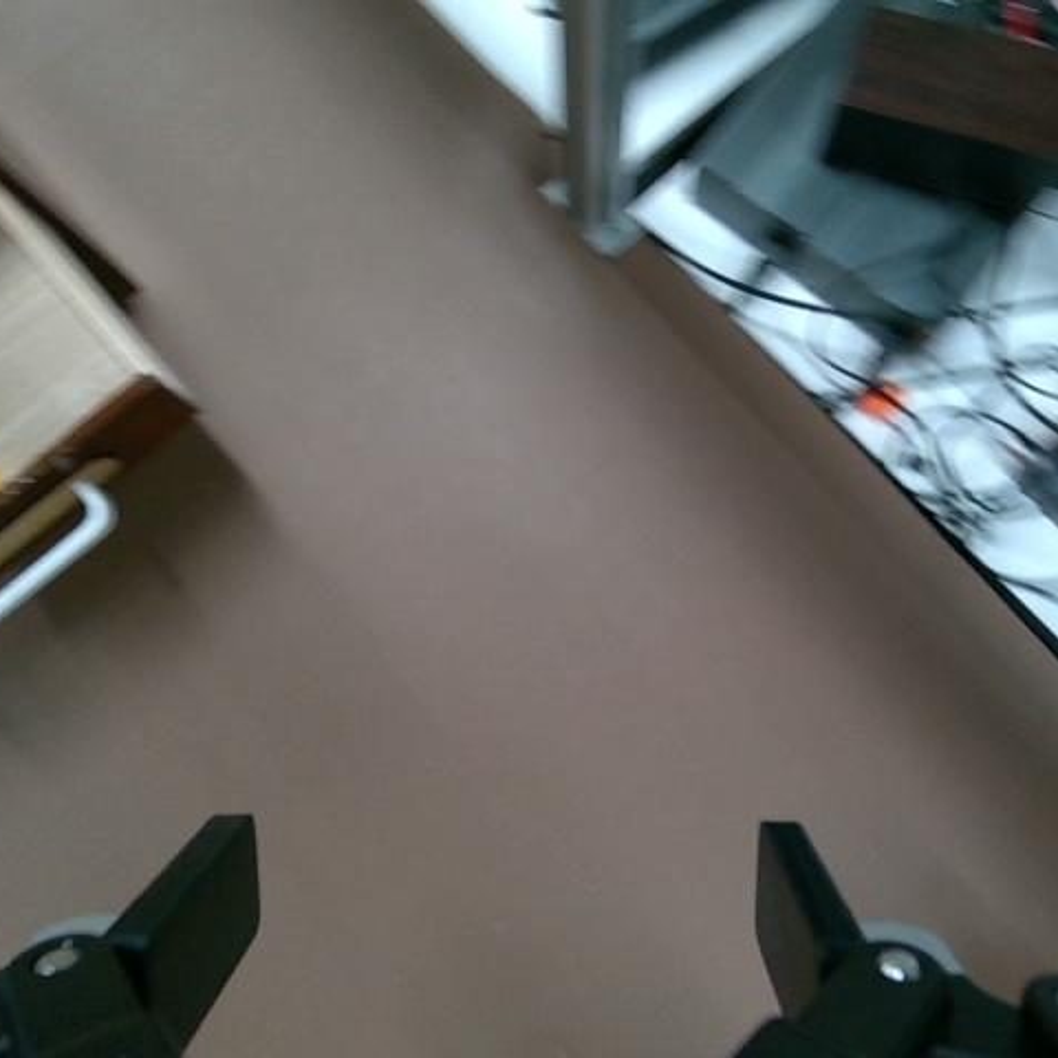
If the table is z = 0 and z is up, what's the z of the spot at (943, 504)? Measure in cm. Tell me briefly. Its height is 2.9cm.
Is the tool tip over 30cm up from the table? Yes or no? yes
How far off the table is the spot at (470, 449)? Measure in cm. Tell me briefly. Its height is 0.0cm.
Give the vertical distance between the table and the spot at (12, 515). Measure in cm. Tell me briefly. Its height is 15.7cm.
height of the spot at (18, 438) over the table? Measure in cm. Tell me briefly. It's 11.6cm up.
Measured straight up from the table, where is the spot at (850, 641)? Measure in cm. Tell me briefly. It's 0.0cm up.
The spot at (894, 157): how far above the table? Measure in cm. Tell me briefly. It's 11.5cm up.
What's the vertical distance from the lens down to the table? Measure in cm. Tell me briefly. It's 65.8cm up.
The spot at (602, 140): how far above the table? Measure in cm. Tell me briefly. Its height is 12.8cm.
